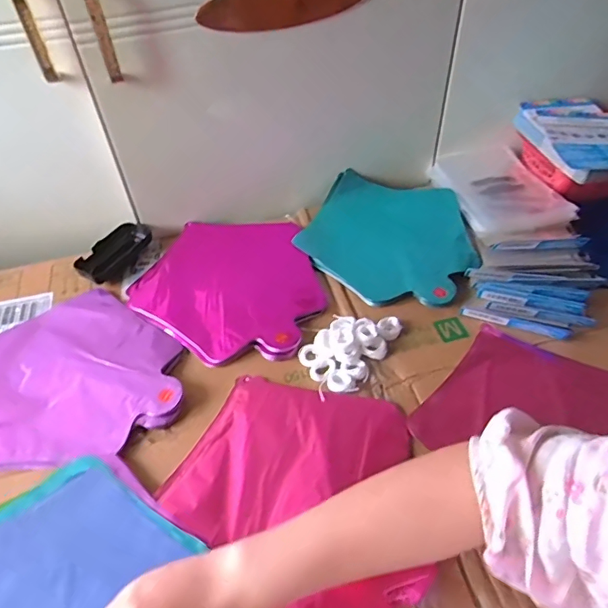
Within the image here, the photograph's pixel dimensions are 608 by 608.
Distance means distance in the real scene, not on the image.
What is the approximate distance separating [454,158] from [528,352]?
405 millimetres

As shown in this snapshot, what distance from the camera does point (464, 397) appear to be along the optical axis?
546 millimetres

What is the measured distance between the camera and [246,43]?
0.612 m

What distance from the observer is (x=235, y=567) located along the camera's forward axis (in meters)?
0.343

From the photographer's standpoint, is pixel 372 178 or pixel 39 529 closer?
pixel 39 529

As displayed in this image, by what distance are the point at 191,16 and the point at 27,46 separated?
0.177 m

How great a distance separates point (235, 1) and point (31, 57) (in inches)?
9.06

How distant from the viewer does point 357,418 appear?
1.696 feet

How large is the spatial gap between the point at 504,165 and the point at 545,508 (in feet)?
2.162

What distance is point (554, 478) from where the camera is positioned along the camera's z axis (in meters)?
0.323

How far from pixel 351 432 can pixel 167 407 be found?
19.1 centimetres

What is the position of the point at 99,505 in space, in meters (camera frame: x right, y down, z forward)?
(-0.187, 0.184, 0.463)

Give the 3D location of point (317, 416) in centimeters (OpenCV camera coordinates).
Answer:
(1.4, 11.5, 51.8)

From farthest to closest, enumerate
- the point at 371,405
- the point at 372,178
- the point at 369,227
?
the point at 372,178, the point at 369,227, the point at 371,405

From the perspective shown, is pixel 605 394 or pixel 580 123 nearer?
pixel 605 394

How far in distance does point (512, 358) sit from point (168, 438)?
1.292 feet

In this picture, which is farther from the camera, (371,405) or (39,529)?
(371,405)

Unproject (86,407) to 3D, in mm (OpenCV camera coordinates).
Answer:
(-229, 110, 534)

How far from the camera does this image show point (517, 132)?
835 millimetres

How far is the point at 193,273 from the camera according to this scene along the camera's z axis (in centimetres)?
67.3

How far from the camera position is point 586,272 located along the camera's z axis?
660mm

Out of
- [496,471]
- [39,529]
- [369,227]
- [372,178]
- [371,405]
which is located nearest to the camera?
[496,471]

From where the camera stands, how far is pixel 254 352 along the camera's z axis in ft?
1.925
